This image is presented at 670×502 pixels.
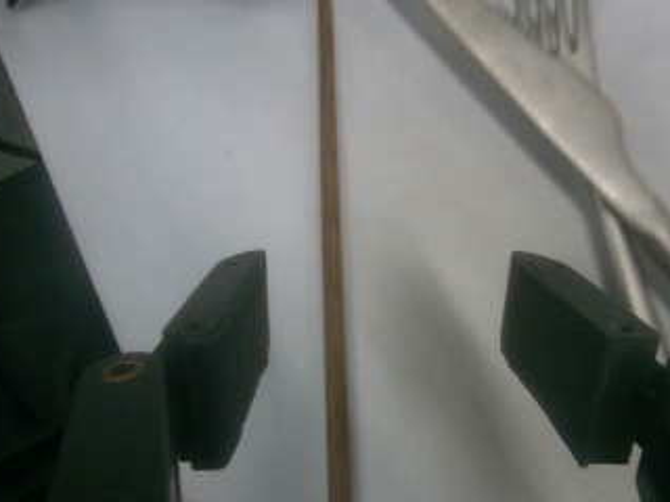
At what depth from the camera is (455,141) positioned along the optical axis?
149 millimetres

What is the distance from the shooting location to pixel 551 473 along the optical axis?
12.9 cm

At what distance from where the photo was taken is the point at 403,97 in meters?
0.154

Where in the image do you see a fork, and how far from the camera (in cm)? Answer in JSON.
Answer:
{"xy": [624, 260], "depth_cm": 13.1}

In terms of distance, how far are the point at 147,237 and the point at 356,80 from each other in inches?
3.58

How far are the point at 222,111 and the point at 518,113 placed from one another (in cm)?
10.1

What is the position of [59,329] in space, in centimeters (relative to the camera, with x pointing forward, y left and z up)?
(23.0, 13.8, -3.9)

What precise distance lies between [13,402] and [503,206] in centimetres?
22.7

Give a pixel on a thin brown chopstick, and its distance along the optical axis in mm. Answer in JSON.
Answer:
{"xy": [327, 210], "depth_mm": 150}

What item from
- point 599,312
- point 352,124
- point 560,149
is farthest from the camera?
point 352,124

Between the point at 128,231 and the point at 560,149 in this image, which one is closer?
the point at 560,149

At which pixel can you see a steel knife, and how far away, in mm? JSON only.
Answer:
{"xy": [572, 134], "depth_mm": 134}

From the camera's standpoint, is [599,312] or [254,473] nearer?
[599,312]

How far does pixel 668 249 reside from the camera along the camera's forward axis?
12.6cm

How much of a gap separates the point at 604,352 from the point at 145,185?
149 mm

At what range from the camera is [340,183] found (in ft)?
0.500

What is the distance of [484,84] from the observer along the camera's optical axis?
0.493 ft

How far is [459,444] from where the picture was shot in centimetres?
13.4

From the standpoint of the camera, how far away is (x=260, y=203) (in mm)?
155

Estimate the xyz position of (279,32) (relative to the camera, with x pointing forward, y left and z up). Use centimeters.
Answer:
(16.5, 2.0, 7.9)
